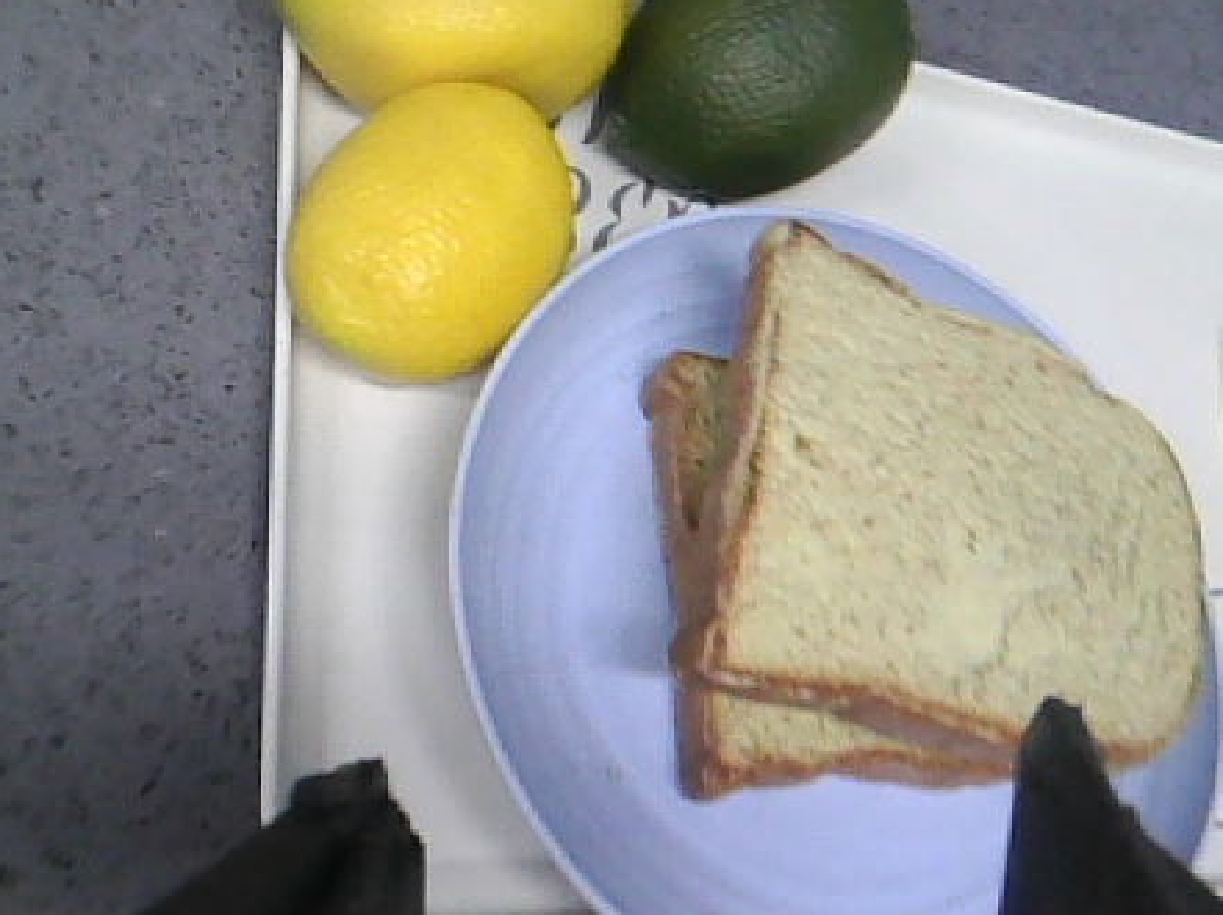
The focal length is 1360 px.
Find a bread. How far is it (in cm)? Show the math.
Position in the image: (955, 533)
Edges: (904, 740), (1010, 332)
Apparent size = √((1010 − 904)² + (740 − 332)²) = 422 px
Physical size ≈ 10.9 cm
Distance from the camera = focal length × physical size / apparent size = 1360 × 10.9 / 422 = 35.1 cm
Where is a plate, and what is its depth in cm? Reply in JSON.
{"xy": [827, 908], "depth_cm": 33.4}
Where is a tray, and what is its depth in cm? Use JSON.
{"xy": [1152, 242], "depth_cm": 47.8}
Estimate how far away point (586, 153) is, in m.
0.385
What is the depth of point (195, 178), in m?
0.337
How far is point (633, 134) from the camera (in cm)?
36.7
